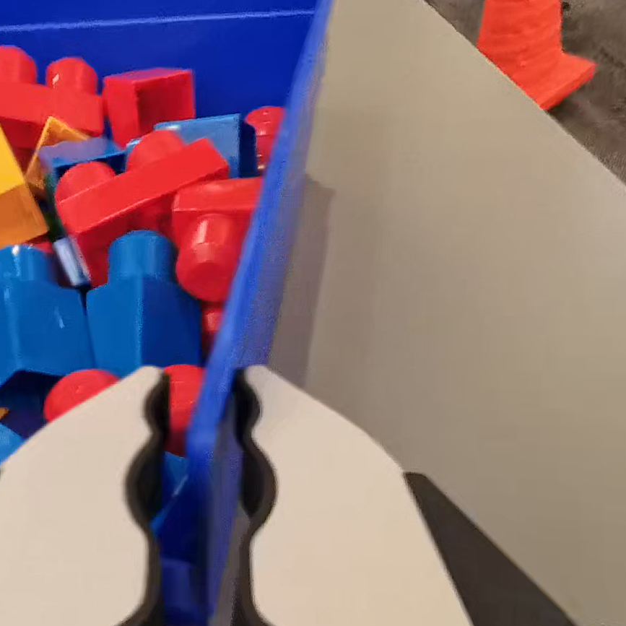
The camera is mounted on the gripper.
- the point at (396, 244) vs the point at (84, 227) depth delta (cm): 10
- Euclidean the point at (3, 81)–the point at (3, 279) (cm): 15
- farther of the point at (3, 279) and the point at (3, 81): point at (3, 81)
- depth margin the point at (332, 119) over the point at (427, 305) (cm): 13
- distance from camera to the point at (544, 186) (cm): 34
